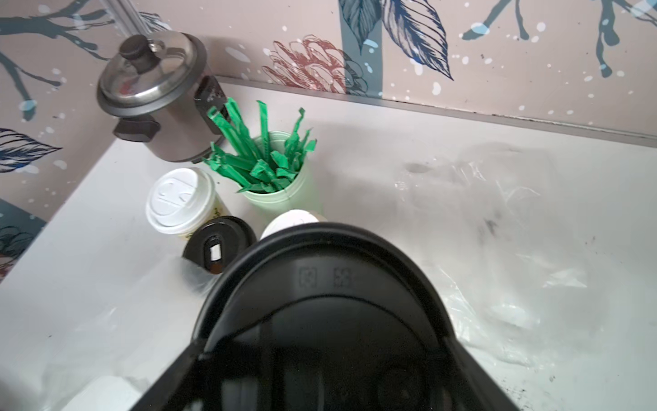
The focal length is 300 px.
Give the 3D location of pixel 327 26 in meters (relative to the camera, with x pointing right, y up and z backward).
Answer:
(-0.001, 0.337, -0.591)

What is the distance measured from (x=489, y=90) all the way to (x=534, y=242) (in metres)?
0.284

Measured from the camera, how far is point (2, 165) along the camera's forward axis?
0.593 meters

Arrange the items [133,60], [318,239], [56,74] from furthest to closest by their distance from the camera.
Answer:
[56,74] > [133,60] > [318,239]

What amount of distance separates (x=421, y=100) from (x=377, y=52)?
0.141 meters

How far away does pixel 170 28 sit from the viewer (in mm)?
727

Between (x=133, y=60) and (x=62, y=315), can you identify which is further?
(x=62, y=315)

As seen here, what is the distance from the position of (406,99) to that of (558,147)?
0.966 ft

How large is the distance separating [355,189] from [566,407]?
15.33 inches

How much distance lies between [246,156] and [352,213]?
210 mm

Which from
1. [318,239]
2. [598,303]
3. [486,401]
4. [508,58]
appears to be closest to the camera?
[486,401]

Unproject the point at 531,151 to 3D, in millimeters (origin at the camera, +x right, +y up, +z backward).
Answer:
(367, 92, -549)

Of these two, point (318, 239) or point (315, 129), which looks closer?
point (318, 239)

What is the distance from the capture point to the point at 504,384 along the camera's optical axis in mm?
407

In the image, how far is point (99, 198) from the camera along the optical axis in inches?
25.33

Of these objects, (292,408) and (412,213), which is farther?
(412,213)

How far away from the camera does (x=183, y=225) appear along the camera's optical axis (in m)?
0.380

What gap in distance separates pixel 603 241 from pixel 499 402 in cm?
54.0

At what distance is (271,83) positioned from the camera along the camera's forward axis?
765mm

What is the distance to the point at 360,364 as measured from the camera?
0.281 feet

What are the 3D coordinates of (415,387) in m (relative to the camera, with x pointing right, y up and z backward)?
(0.023, -0.045, -0.085)

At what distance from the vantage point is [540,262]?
0.463 metres

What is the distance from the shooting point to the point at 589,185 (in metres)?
0.505
